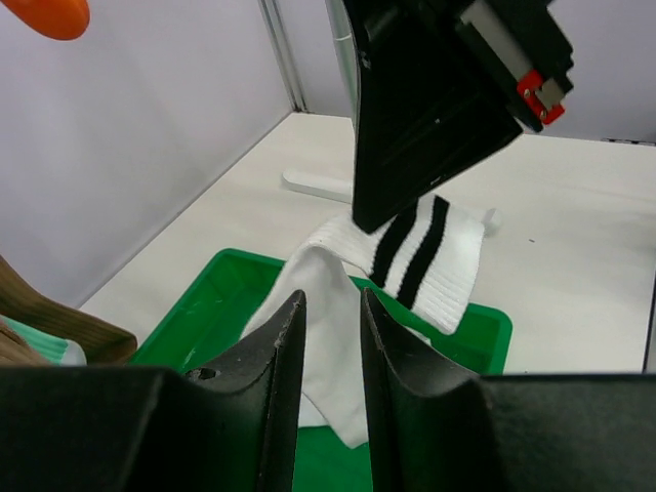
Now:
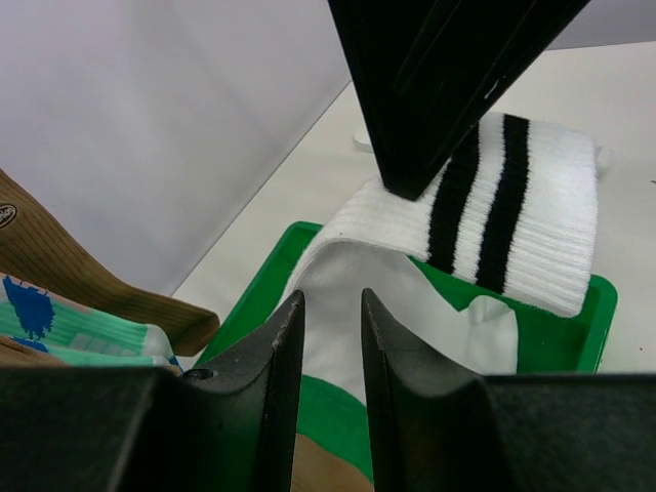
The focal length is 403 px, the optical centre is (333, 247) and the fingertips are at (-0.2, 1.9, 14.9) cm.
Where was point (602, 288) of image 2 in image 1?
[501, 320]
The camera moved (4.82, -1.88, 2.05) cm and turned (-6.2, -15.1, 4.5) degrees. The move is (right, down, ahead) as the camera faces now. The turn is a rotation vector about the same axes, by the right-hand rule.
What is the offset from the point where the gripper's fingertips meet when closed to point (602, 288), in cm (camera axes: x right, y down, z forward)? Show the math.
In image 1: (501, 320)
Lens distortion: small
With the camera's turn undone = (501, 320) rotated by (6.2, 15.1, -4.5) degrees = (646, 264)
Disparity in x = 646 - 602 = 44 px
Pixels from centre = 646 - 333 = 313 px
Depth = (focal length * move right - pixels from centre * move ahead) / disparity = (403 * 4.82 - 313 * 2.05) / 44 = (1942.46 - 641.65) / 44 = 1300.81 / 44 = 29.6 cm
Right of the camera: about 20.0 cm
Down from the camera: about 3.1 cm
Offset = (right, down, depth) - fingertips = (20.0, 3.1, 29.6) - (-0.2, 1.9, 14.9) = (20.2, 1.2, 14.7) cm
Between the fingers? no
